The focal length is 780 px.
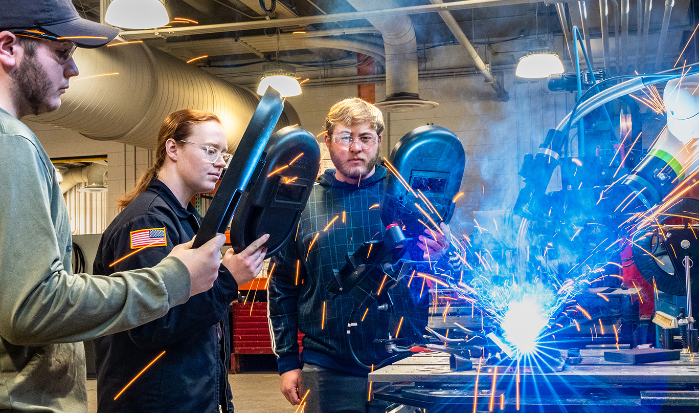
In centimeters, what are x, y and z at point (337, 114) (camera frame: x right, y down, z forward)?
(-3, -28, 243)

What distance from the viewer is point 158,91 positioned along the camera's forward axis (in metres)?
8.11

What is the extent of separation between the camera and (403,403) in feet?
4.80

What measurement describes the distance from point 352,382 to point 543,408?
974 mm

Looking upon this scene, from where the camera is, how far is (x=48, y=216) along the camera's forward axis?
1.13m

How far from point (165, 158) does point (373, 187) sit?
700 mm

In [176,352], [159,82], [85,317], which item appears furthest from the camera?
[159,82]

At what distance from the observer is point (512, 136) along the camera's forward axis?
10938 mm

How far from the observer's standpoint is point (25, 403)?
1.14m

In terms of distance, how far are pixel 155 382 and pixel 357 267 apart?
60cm

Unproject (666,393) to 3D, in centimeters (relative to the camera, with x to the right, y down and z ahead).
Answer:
(52, 31, 127)

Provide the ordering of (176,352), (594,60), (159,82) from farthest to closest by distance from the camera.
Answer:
(594,60) → (159,82) → (176,352)

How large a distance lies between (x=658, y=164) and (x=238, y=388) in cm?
591

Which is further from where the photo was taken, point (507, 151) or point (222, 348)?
point (507, 151)

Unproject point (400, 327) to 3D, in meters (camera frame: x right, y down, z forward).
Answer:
(0.16, 0.37, 2.35)

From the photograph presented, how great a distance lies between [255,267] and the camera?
1.58 meters

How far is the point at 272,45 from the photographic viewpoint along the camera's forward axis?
1015 cm

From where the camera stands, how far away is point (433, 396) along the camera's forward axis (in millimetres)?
1367

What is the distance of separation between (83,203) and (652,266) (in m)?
12.7

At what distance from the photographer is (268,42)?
10108mm

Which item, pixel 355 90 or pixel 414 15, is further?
pixel 355 90

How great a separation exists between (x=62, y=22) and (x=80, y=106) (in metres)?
6.14

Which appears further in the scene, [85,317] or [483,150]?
[483,150]
